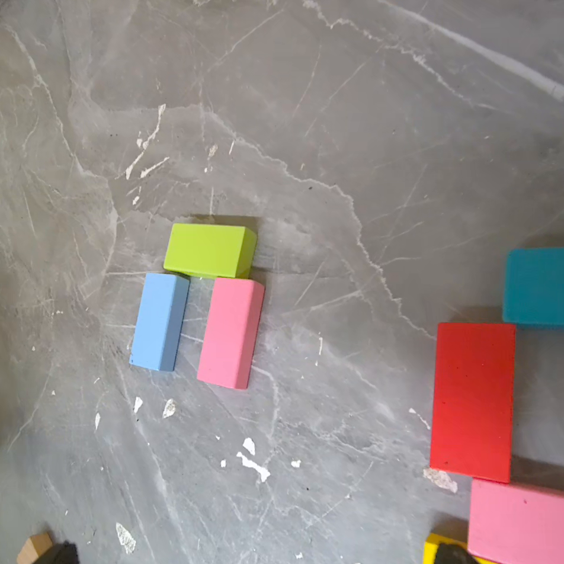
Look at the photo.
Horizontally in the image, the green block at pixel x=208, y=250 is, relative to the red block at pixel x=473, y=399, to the left.
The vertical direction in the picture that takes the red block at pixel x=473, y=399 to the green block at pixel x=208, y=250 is up.
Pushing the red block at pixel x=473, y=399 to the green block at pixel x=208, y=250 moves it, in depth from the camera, farther
